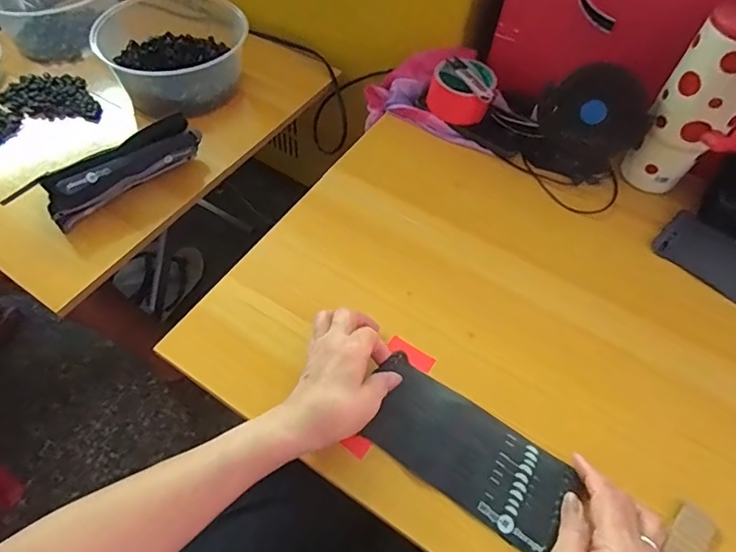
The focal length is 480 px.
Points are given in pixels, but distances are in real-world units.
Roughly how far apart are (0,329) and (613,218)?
1.30 meters

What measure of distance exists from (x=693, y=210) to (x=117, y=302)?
115.7 centimetres

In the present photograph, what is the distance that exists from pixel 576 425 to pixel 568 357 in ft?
0.22

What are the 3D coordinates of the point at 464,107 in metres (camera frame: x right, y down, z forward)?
(0.132, -0.233, 0.664)

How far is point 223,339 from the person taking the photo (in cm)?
52.2

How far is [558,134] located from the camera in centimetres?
66.0

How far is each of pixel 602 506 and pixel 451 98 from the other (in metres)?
0.51

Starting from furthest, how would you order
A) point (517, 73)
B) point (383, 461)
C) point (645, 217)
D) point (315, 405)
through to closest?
point (517, 73), point (645, 217), point (383, 461), point (315, 405)

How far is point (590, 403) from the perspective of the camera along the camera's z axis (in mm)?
501

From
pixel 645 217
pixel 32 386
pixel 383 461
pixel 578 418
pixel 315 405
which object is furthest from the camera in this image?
pixel 32 386

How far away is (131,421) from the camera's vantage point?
99.0 cm

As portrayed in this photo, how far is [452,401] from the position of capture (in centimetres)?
47.0

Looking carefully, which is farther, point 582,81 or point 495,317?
point 582,81

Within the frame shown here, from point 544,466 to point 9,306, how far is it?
121.2 centimetres

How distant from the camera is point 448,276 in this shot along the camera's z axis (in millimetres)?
528

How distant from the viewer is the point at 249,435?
37.6 cm

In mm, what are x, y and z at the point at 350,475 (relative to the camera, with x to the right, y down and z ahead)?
(-16, 169, 419)

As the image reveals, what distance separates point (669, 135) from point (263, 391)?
564 millimetres

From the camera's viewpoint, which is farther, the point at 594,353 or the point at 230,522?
the point at 594,353

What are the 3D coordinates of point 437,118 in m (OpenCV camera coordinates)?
(0.098, -0.228, 0.690)

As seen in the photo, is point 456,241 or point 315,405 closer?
point 315,405

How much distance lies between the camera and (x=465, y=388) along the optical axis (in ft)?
1.70

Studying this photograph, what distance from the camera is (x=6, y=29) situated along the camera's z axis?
830mm
